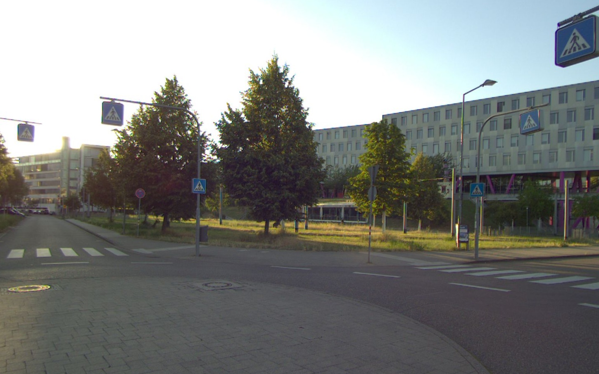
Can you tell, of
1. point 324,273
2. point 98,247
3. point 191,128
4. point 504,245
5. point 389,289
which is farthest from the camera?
point 191,128

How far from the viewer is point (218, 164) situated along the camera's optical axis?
26.2 metres

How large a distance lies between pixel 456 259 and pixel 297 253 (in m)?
6.62

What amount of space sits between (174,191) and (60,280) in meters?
22.5

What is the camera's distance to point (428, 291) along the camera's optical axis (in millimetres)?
9111

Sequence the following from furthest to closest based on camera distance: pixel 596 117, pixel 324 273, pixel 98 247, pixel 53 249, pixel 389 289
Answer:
pixel 596 117 → pixel 98 247 → pixel 53 249 → pixel 324 273 → pixel 389 289

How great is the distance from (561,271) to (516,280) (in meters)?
3.85

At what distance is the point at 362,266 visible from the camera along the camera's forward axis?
46.6 feet

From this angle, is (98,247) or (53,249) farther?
(98,247)

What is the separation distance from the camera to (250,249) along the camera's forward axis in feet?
60.8

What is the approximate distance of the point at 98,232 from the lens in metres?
27.8

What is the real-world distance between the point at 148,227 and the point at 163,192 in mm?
4482

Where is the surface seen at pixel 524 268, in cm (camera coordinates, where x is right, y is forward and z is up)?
(782, 1478, -278)

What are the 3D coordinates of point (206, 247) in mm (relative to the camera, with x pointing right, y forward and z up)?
(-4531, 19375, -2813)

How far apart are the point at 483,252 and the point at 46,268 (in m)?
19.0

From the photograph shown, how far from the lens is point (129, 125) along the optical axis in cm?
2808

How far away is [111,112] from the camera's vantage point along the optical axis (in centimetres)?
1533

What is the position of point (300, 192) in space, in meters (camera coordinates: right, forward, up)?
(0.02, 24.33, -0.34)

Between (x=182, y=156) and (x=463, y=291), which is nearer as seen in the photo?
(x=463, y=291)

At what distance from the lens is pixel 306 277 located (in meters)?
10.9

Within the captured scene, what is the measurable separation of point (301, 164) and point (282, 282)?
15966 mm

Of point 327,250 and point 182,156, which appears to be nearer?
point 327,250

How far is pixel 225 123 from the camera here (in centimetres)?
2347
